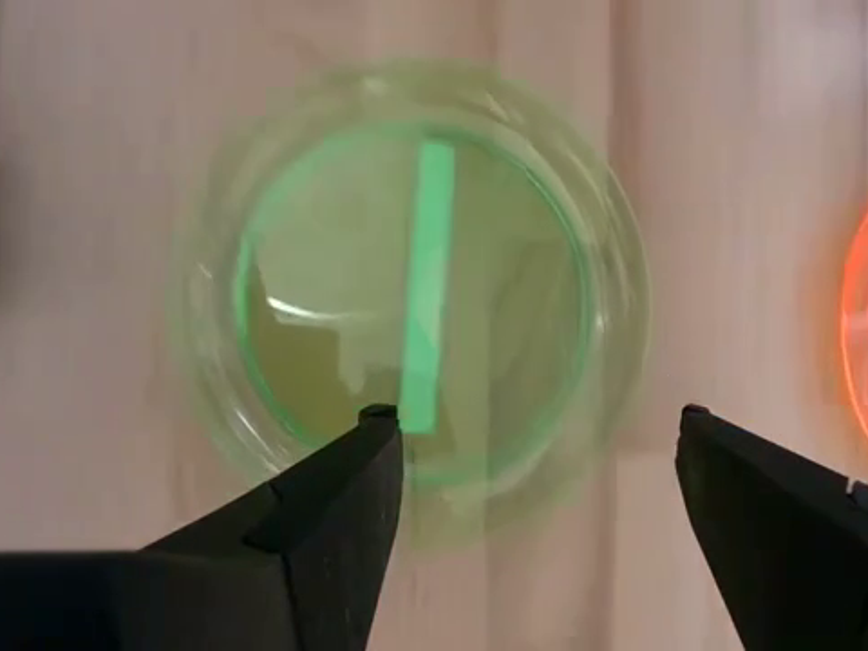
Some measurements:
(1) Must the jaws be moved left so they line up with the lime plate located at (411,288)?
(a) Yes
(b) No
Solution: (a)
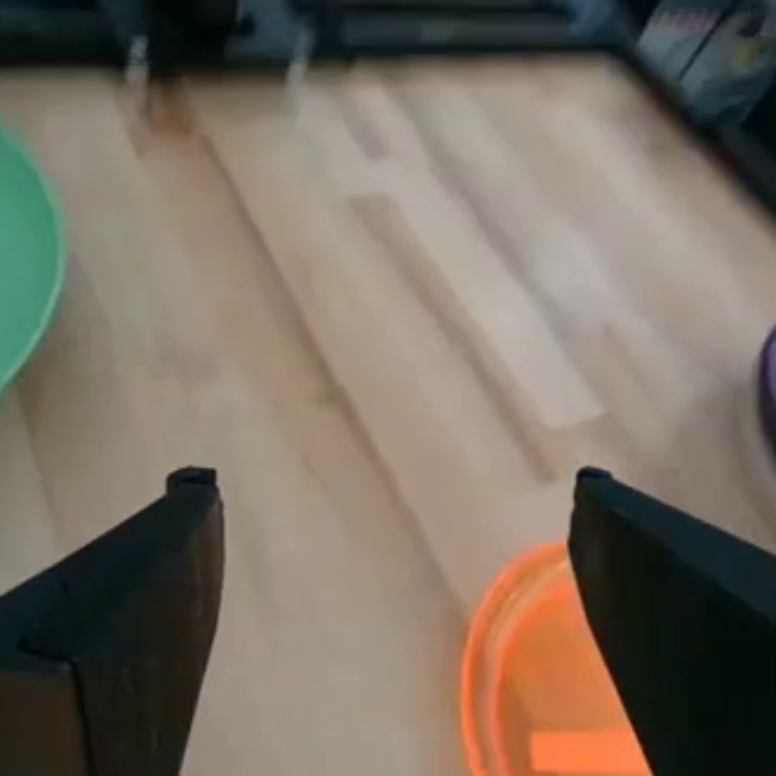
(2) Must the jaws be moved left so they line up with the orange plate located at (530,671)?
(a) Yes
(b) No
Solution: (b)
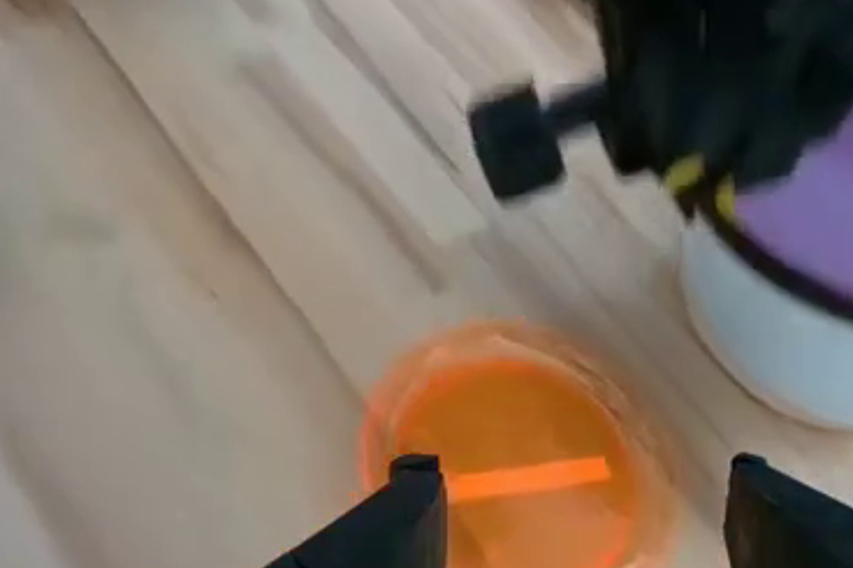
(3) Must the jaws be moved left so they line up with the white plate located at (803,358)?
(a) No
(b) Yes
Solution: (a)
